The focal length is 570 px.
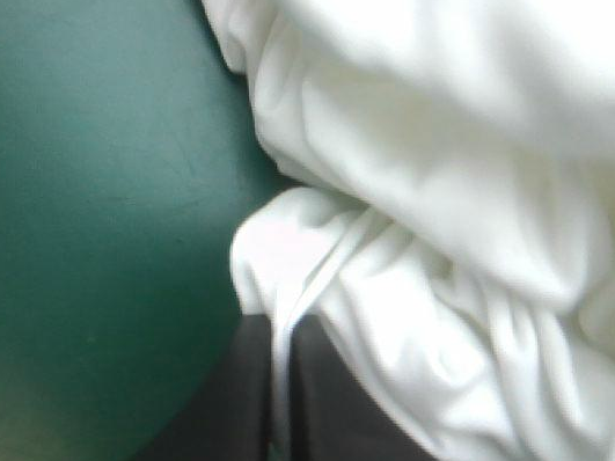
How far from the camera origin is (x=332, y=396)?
0.281ft

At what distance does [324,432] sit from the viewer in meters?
0.077

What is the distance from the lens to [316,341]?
0.103 metres

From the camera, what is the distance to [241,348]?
10.0 centimetres

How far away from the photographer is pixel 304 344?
0.333 ft

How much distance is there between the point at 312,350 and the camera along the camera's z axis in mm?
100

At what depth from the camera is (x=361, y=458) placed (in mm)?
71

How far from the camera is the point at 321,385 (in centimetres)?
8.9

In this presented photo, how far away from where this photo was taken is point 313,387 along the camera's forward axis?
8.8cm
